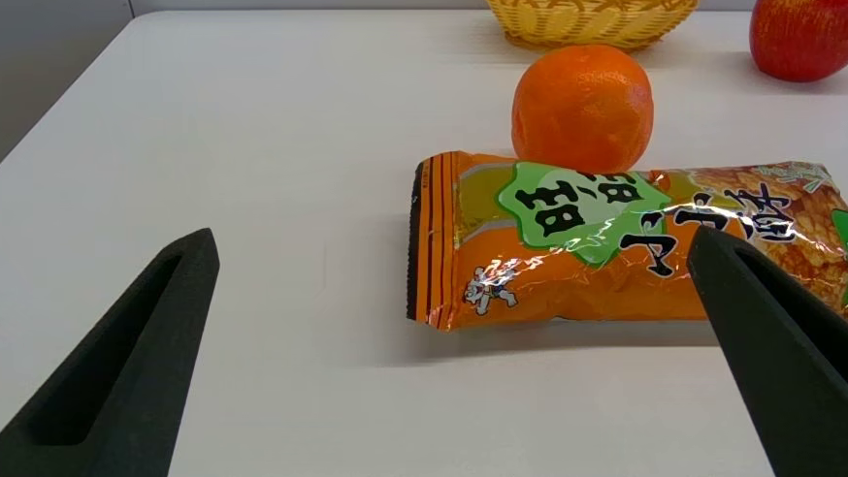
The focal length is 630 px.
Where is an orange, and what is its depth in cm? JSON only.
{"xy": [584, 108], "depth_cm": 31.2}
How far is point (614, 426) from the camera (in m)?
0.240
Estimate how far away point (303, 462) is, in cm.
22.7
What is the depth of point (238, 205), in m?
0.351
